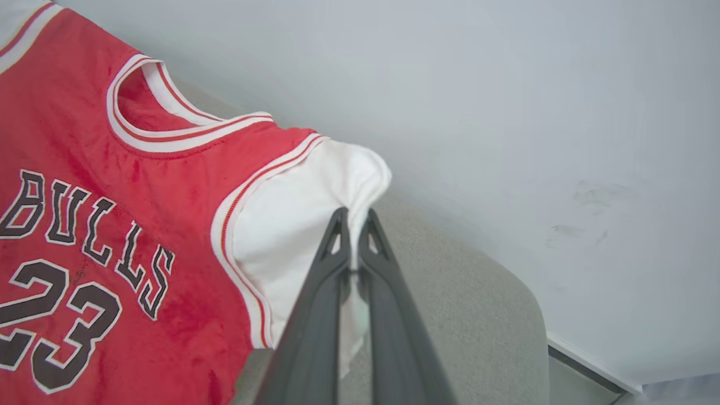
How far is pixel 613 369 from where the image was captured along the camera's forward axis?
0.727 m

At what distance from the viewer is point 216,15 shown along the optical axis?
54.3 centimetres

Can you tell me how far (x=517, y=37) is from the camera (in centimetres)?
39.0

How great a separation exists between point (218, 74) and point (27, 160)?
0.485 m

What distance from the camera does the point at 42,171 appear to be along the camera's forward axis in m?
0.227

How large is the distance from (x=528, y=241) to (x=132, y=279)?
63.6 centimetres

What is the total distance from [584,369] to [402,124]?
776mm

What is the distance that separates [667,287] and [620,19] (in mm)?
494

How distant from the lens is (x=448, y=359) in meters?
0.340

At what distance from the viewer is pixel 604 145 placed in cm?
42.9

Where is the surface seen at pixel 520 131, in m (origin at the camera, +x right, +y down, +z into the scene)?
(0.254, -0.113, 0.465)

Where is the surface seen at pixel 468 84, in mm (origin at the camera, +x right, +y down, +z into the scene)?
(167, -183, 451)

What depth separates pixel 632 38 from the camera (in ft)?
1.127

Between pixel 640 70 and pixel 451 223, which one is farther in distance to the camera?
pixel 451 223

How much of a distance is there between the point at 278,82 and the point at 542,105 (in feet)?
1.555

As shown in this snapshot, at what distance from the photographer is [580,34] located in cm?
36.1

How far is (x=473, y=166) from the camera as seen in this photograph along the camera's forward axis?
1.758ft

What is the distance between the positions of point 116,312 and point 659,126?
65.8 cm

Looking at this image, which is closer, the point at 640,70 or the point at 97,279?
the point at 97,279

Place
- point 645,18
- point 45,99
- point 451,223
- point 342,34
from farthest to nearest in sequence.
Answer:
point 451,223 > point 342,34 > point 645,18 > point 45,99

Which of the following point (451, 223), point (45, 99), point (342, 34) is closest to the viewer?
point (45, 99)

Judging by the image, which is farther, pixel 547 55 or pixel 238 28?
pixel 238 28

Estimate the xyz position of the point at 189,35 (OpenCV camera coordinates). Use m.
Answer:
(-0.367, -0.360, 0.598)
